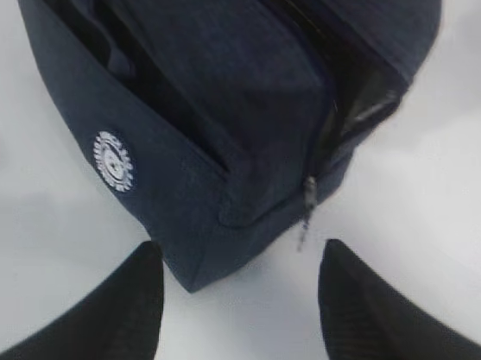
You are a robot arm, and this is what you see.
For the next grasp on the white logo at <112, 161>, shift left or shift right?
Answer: left
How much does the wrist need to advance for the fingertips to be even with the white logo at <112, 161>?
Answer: about 115 millimetres
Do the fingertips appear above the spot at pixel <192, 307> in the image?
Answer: yes
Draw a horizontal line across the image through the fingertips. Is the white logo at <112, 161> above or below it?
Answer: above
